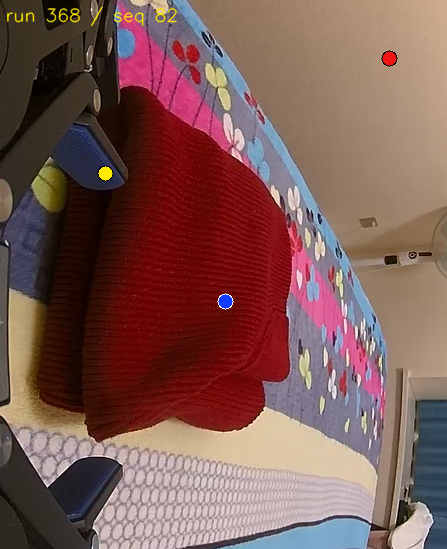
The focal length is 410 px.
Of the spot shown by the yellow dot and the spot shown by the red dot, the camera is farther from the spot shown by the red dot.
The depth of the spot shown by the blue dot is 32.1 centimeters.
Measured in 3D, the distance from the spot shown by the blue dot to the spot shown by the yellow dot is 21.1 centimeters.
